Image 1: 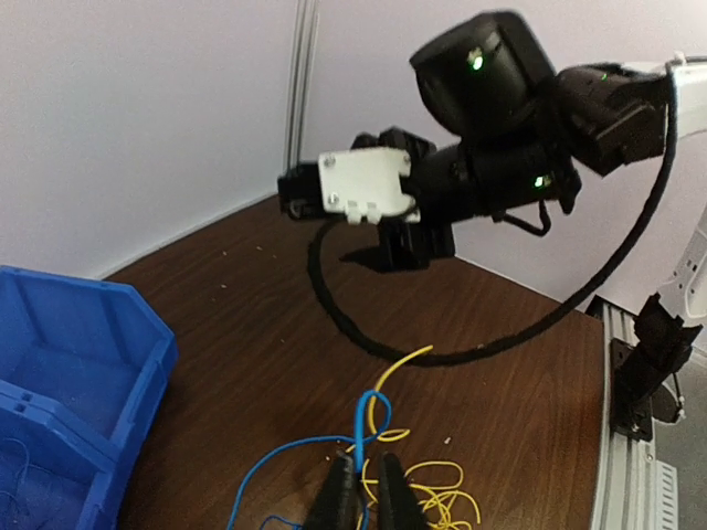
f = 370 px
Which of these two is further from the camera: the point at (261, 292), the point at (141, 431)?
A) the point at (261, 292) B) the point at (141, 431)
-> A
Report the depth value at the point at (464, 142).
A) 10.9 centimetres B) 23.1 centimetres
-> B
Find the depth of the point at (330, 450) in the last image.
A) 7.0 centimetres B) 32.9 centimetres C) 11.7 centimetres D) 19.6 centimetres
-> B
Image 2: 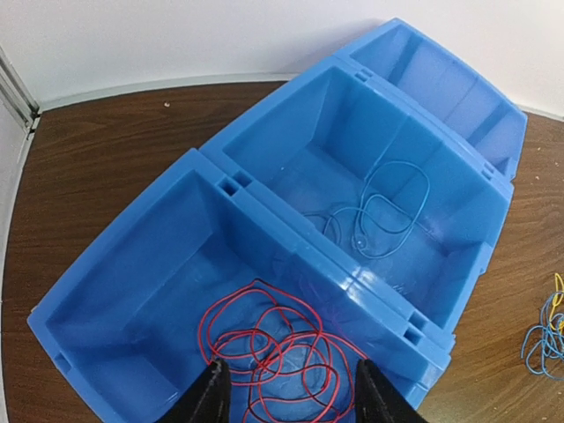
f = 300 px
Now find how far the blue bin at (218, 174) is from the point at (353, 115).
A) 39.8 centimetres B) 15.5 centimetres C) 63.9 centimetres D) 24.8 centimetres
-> B
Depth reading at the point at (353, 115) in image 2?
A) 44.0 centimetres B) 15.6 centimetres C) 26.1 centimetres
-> C
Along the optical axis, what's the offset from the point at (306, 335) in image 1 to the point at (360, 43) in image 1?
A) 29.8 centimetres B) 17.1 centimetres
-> B
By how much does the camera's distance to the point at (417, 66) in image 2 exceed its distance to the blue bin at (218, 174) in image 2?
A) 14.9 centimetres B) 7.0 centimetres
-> A
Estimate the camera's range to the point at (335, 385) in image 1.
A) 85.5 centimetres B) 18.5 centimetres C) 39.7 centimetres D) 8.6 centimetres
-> C
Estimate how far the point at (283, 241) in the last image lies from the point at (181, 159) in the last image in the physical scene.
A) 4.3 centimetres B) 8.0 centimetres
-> B
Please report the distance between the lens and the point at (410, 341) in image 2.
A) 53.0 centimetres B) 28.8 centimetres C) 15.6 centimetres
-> C
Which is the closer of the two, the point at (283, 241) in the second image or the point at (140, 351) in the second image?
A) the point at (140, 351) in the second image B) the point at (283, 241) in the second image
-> B
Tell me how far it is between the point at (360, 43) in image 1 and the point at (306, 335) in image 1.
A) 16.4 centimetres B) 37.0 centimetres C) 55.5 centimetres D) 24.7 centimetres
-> C
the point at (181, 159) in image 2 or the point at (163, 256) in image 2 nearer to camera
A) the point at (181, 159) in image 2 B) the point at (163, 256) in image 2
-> A
